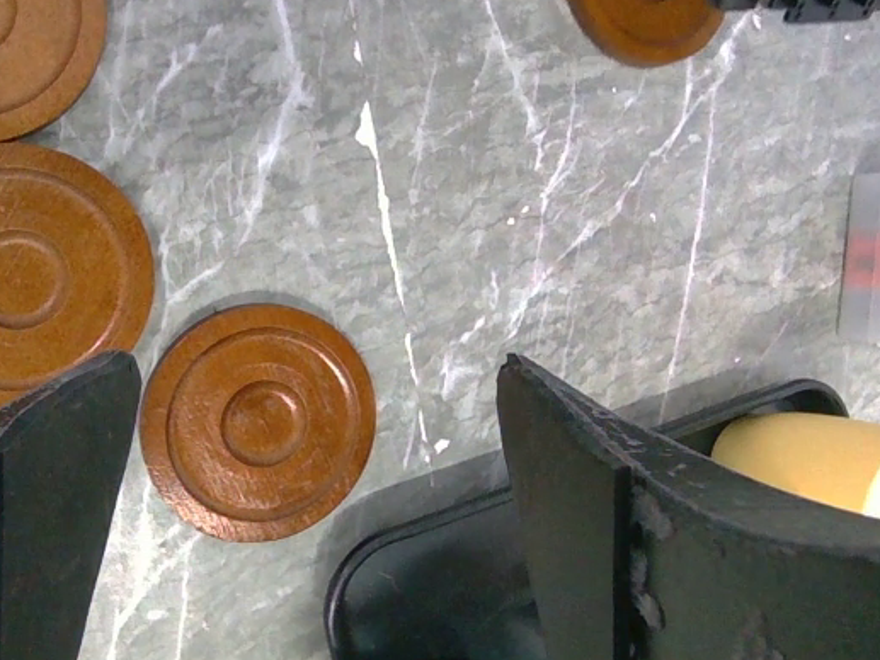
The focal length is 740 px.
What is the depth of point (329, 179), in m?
0.352
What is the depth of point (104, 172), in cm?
31.8
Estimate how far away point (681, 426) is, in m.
0.410
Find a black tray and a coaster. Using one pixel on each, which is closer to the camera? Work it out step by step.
Black tray: pixel (428, 596), depth ≈ 37.7 cm
Coaster: pixel (257, 410), depth ≈ 34.1 cm
Comparison: 34.1 < 37.7
Closer to the camera: coaster
